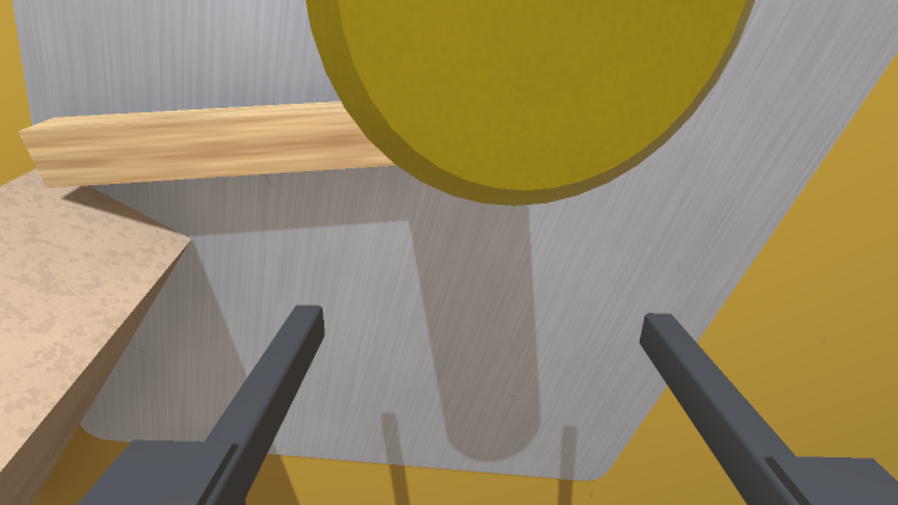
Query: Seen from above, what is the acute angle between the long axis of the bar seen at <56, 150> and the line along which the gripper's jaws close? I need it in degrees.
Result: 3 deg
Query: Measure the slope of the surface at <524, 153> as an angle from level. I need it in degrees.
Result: 0 deg
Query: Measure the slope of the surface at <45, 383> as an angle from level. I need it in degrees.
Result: 90 deg
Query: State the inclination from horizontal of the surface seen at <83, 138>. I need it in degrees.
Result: 0 deg
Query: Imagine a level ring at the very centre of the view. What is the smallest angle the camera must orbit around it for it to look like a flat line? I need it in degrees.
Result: 59 deg
